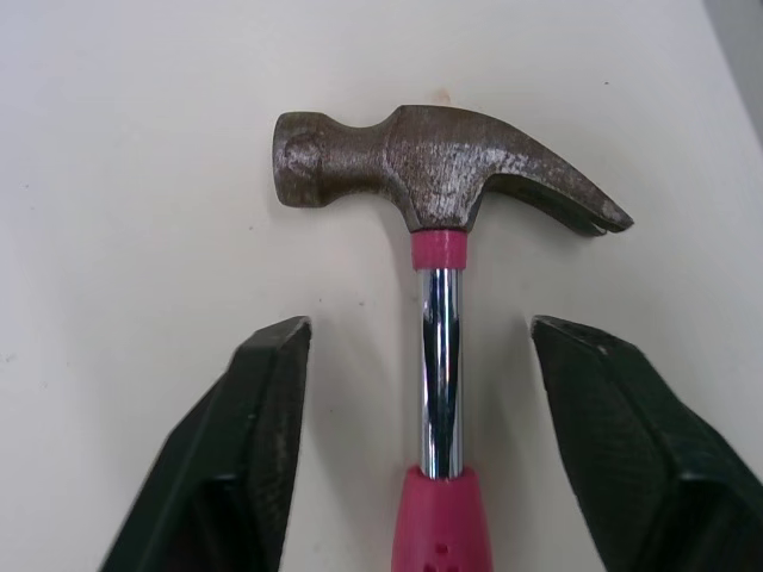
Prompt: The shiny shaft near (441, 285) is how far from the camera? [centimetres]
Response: 10.4

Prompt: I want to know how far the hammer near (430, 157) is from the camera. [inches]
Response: 3.9

